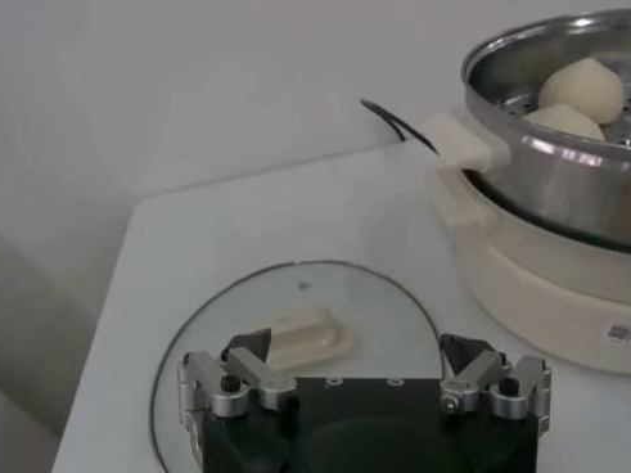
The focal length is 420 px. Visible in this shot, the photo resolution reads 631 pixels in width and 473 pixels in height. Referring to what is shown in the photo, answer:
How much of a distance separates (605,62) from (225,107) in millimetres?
467

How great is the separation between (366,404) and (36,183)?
65.4cm

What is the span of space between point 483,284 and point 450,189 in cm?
9.9

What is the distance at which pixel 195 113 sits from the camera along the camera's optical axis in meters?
0.612

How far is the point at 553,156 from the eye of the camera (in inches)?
10.47

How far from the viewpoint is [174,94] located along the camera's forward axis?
591 millimetres

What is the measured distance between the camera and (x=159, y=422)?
15.01 inches

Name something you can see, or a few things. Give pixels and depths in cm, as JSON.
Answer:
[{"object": "steamer", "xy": [590, 275], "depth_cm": 29.8}, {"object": "small square printed label", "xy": [618, 333], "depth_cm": 31.3}]

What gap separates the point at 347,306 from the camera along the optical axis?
1.458 feet

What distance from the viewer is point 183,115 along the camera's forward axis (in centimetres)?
60.9

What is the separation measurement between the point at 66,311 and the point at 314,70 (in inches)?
23.88

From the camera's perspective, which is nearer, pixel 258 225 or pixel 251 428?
pixel 251 428

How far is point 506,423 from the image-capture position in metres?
0.142

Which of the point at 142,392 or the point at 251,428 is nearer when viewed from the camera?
the point at 251,428

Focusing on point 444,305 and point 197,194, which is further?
point 197,194

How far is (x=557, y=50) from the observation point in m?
0.408

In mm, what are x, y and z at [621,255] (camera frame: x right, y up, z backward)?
(203, -12, -269)

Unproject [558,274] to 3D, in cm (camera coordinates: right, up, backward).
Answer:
(18.8, -2.9, -31.7)
